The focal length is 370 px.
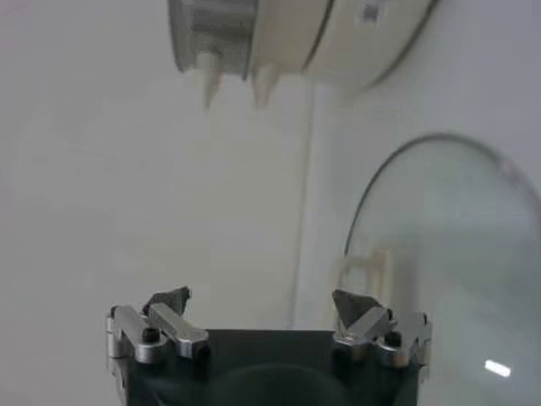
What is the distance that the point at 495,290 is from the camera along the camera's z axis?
0.23m

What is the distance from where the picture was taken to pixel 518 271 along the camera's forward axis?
21.6cm

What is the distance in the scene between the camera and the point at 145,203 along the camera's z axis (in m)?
0.64

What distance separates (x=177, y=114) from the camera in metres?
0.65

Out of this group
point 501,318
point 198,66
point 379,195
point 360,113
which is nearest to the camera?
point 501,318

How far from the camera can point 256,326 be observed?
660mm

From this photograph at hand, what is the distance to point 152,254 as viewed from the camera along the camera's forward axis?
2.108 ft

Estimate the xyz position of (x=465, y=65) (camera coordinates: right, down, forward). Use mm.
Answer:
(139, -99, 272)

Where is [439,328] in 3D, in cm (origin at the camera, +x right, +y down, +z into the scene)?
(12.4, 9.2, 27.8)

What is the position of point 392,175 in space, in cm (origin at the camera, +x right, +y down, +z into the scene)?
(11.7, -2.7, 36.0)

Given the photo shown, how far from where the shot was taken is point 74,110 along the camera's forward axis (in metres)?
0.63

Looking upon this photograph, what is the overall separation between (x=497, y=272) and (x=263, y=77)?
10.27 inches

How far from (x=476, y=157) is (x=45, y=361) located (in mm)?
721

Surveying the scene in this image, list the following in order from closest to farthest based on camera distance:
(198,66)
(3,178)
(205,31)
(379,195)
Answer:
1. (205,31)
2. (198,66)
3. (379,195)
4. (3,178)

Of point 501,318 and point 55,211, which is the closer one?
point 501,318

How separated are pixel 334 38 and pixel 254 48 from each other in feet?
0.24

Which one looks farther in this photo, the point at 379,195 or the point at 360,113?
the point at 360,113

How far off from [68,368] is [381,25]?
705 mm

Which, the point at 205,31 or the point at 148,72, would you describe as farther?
the point at 148,72

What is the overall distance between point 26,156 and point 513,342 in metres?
0.72

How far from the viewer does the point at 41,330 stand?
62.0 cm

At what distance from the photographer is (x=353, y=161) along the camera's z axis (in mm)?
453

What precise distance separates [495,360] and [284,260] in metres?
0.45
